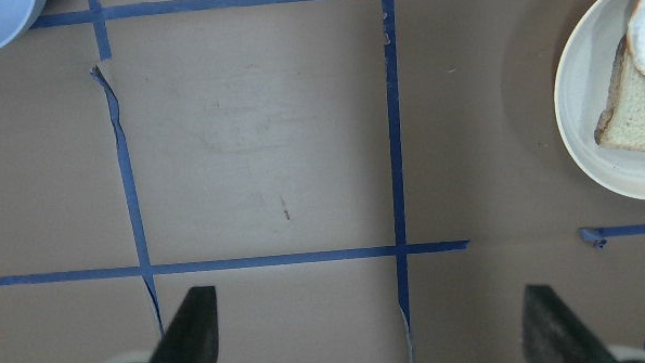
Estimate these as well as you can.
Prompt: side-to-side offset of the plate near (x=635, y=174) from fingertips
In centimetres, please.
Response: It comes to 25.6 cm right.

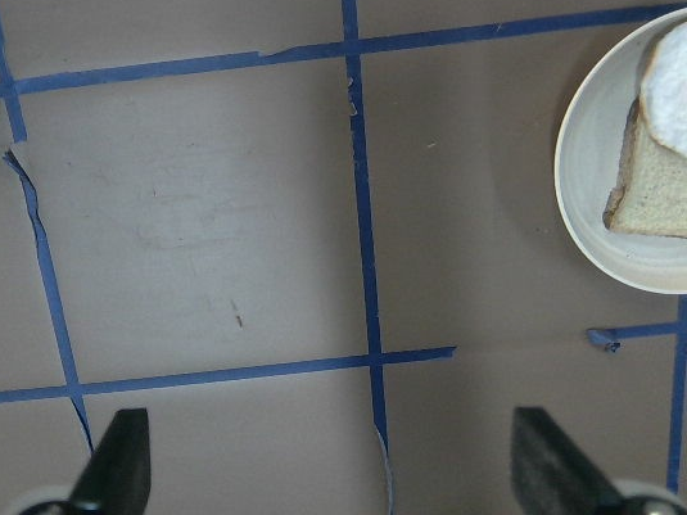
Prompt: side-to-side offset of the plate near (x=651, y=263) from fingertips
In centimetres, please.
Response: It comes to 25.9 cm right.

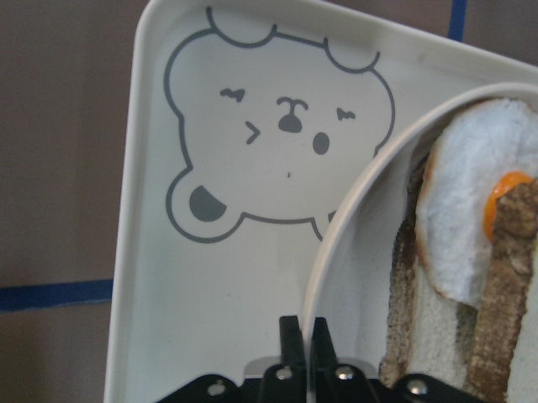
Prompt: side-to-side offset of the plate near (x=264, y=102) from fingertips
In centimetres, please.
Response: It comes to 1.6 cm left.

